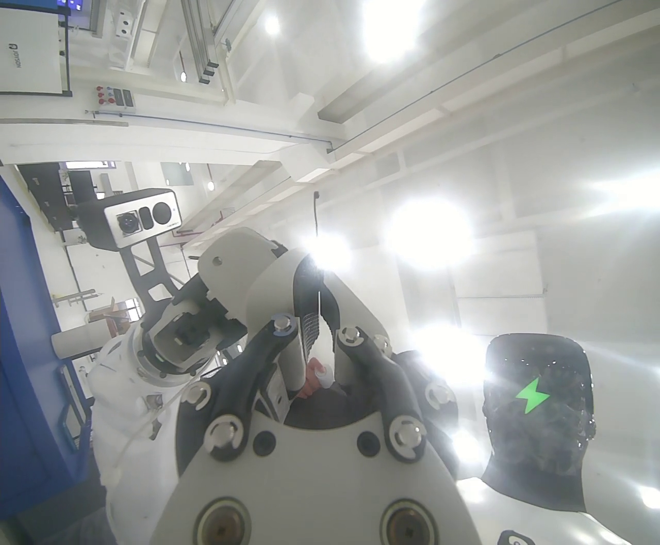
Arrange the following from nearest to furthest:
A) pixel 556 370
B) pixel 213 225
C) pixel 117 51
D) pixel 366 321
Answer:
pixel 366 321 < pixel 556 370 < pixel 117 51 < pixel 213 225

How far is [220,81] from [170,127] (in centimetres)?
126.5

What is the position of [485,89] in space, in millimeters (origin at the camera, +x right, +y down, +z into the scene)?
(2483, -2756, 3502)

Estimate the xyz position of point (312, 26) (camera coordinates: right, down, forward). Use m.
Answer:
(-0.130, -3.923, 3.720)

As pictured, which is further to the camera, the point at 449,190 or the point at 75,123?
the point at 449,190

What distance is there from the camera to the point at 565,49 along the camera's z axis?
9.116 ft

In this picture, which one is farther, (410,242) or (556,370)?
(410,242)

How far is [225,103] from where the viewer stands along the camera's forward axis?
3.996 m

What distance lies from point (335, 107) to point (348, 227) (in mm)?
2604

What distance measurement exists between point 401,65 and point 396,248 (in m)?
3.349

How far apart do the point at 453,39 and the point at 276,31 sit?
2.832 meters

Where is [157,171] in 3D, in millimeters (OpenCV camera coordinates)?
(-4629, -2860, 6794)

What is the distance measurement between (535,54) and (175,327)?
4879 millimetres

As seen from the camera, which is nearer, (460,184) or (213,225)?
(460,184)

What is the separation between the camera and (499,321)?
4651 millimetres

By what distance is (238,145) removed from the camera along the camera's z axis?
436.9 cm

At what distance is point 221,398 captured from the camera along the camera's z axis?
6.7 centimetres

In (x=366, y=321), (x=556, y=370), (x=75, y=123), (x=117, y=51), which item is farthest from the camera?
(x=117, y=51)

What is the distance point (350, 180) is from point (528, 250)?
12.676 feet

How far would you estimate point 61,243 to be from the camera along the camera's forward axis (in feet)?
18.324

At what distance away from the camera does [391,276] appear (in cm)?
577.5

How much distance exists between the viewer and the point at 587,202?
3.355m

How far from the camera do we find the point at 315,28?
373.1 centimetres
